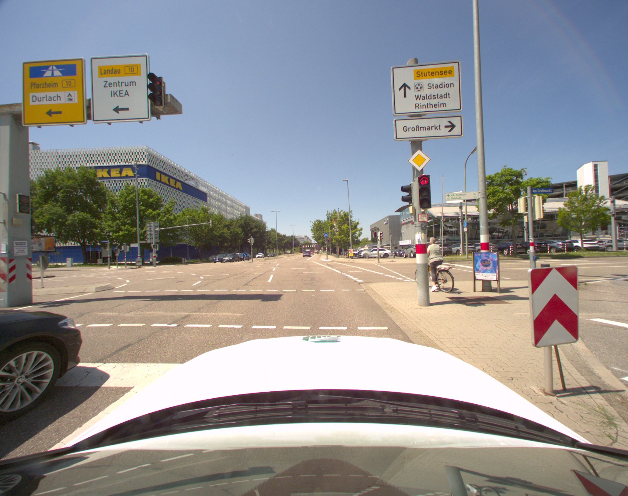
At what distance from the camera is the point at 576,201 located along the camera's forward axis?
24.6 meters

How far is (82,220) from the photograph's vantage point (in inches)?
1649

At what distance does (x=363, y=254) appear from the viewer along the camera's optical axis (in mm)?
32360

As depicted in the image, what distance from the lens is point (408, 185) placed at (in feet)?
21.6

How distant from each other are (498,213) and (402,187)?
2110 cm

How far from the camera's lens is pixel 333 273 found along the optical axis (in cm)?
1368

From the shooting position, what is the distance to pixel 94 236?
48.7m

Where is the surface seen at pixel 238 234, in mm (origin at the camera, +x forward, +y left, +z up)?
(70321, 23928, 3729)

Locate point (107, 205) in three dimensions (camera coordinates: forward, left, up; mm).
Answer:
(49959, 44796, 8748)

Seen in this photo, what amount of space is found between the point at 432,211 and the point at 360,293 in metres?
42.9

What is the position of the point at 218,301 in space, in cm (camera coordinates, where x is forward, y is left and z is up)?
(682, 290, -157)

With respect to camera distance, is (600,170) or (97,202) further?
(600,170)

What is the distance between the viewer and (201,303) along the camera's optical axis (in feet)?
21.7

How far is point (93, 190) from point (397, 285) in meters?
61.7

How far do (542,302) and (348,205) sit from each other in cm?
2523

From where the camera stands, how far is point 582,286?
7.64 metres

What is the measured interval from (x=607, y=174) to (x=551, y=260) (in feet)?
315

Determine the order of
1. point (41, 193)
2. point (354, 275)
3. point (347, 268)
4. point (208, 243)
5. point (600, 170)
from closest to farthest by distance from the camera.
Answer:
1. point (354, 275)
2. point (347, 268)
3. point (41, 193)
4. point (208, 243)
5. point (600, 170)

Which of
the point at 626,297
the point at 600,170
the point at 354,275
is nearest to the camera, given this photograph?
the point at 626,297

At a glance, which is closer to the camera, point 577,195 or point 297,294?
point 297,294

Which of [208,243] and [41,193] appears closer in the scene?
[41,193]

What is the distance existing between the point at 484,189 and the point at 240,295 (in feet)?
81.1

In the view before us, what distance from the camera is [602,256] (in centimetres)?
1873
